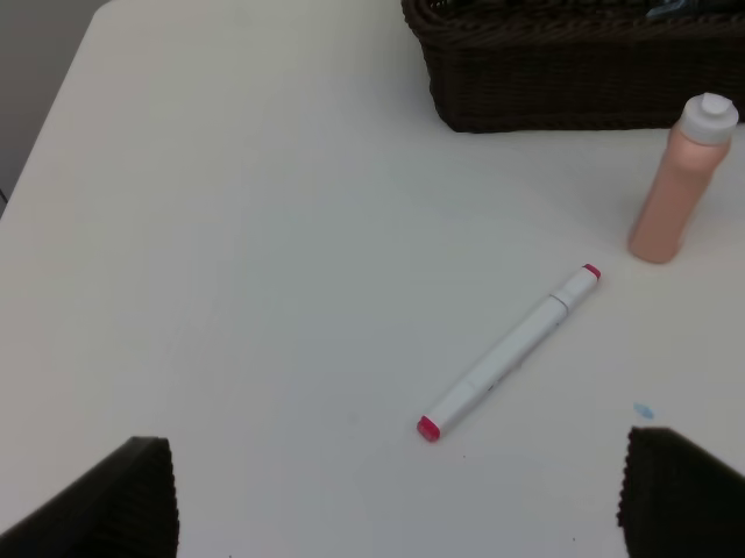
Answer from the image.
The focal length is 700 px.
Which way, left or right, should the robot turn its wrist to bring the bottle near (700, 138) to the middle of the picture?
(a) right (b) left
(a)
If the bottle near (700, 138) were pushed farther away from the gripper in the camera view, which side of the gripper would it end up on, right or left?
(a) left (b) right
(b)
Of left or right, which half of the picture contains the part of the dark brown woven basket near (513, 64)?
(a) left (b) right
(b)
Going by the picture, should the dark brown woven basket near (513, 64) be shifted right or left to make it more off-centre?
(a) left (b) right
(b)
